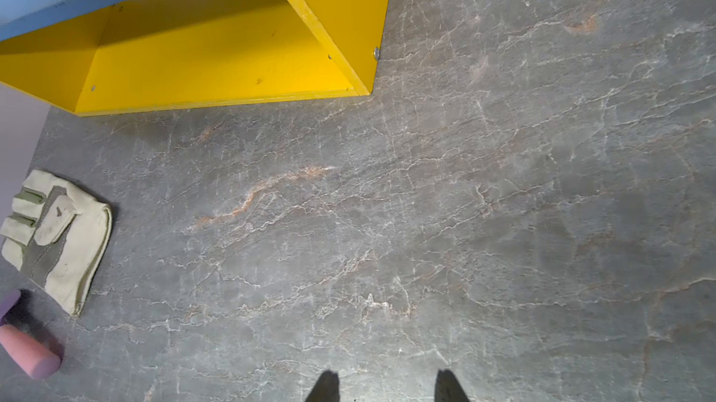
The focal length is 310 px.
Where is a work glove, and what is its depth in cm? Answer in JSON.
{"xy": [56, 230], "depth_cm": 41.3}
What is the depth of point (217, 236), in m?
0.316
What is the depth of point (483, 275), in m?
0.215
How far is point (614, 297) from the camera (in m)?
0.186
